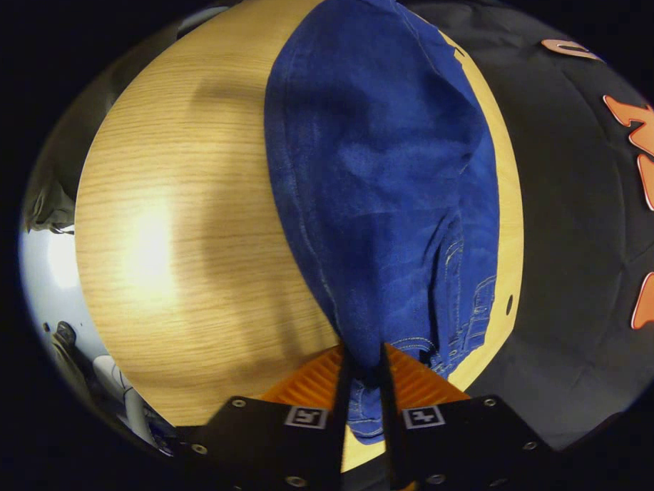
Q: Find the real distance, not the image one, between point column 506, row 290 and the jeans seen at column 377, row 182.
A: Between point column 506, row 290 and the jeans seen at column 377, row 182, the distance is 38.8 cm.
Q: Depth estimate for the jeans seen at column 377, row 182, please.
A: From where the picture was taken, the jeans seen at column 377, row 182 are about 12.0 cm away.
Q: Farther one, point column 475, row 236 or point column 306, row 175?
A: Checking point column 475, row 236 against point column 306, row 175, the farther from the camera turns out to be point column 475, row 236.
Q: Quick one: depth of point column 254, row 396?
A: From the viewpoint of this photo, point column 254, row 396 is 9.3 cm away.
Q: Tell me the distance from the camera to point column 282, row 372.
A: The picture puts point column 282, row 372 at a depth of 10.4 cm.
Q: Distance, point column 292, row 345 to point column 417, row 320?
A: In the real scene, point column 292, row 345 and point column 417, row 320 are separated by 8.7 cm, point to point.
